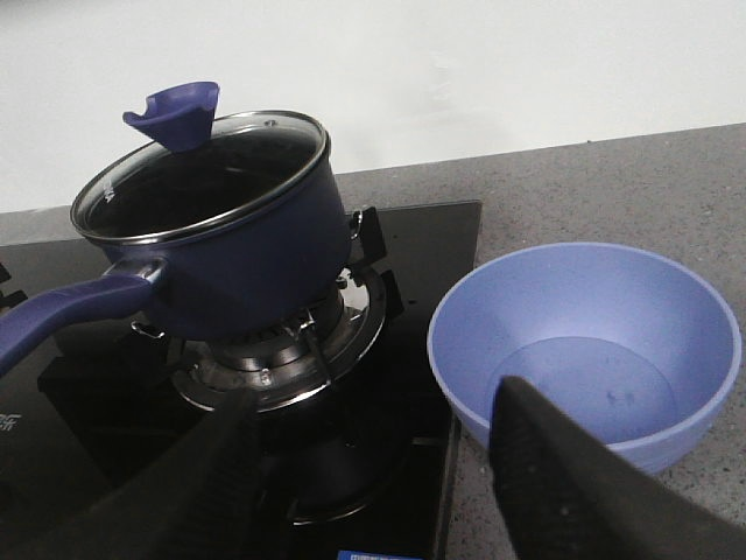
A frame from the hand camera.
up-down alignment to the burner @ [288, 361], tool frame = 13.5 centimetres down.
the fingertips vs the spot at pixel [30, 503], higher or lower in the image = Higher.
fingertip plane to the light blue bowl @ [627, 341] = 20.4 centimetres.
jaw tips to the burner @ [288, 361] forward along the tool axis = 26.1 centimetres.
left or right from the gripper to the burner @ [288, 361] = Left.
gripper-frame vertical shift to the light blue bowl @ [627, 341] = 9.0 centimetres down.
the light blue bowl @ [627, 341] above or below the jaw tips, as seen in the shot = Above.
